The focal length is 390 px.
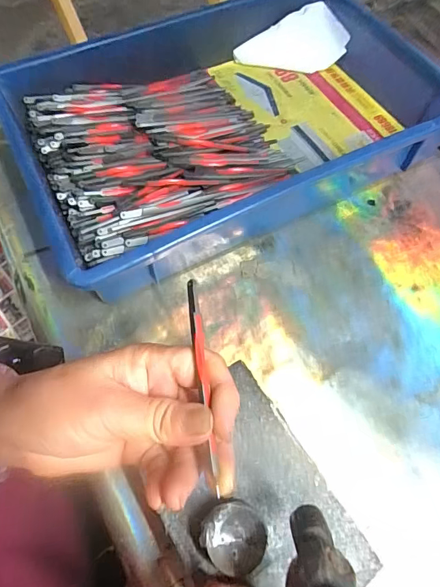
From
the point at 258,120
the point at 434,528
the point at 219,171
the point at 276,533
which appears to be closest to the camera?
the point at 276,533

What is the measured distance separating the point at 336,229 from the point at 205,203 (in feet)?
0.471

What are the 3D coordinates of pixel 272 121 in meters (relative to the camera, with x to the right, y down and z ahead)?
(0.063, -0.205, 0.467)

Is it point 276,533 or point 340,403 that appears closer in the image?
point 276,533

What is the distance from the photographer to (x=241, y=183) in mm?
392

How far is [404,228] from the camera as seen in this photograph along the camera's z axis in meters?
0.408

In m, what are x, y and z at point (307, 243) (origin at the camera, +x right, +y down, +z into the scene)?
(0.090, -0.051, 0.402)

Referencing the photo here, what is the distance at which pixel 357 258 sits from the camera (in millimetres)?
393

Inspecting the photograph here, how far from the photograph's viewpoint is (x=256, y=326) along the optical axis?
1.180 ft

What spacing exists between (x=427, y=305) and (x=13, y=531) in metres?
0.385

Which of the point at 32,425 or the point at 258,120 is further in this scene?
the point at 258,120

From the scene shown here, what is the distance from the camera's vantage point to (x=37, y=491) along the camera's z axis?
0.316 meters

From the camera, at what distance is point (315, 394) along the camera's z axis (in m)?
0.330

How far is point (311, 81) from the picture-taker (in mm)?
505

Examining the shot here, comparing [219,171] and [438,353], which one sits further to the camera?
[219,171]

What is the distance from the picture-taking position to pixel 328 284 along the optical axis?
1.246 ft

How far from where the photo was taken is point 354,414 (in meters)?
0.324

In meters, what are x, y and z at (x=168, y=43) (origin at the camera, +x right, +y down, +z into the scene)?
(-0.061, -0.298, 0.468)

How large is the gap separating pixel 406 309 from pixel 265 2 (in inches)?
15.97

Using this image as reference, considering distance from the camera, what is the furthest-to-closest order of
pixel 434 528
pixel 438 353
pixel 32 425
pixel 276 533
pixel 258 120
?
pixel 258 120 > pixel 438 353 > pixel 434 528 > pixel 276 533 > pixel 32 425

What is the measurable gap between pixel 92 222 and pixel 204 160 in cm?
12.8

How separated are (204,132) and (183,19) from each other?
16.1cm

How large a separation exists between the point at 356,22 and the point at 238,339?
0.415 meters
